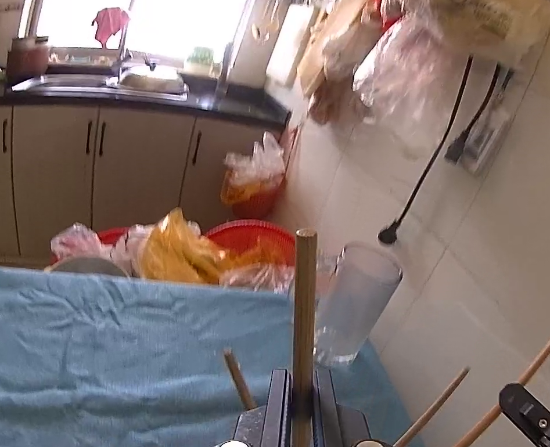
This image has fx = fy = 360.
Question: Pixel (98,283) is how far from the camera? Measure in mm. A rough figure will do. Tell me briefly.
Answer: About 451 mm from the camera.

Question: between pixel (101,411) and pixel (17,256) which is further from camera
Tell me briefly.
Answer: Pixel (17,256) is farther.

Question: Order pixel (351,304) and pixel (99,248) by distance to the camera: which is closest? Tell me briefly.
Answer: Should be pixel (351,304).

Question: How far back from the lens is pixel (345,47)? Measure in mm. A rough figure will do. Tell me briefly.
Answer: I'd estimate 774 mm.

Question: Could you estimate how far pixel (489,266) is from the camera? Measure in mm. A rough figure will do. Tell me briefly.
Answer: Depth: 447 mm.

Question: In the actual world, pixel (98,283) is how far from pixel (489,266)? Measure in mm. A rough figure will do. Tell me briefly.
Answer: They're about 557 mm apart.

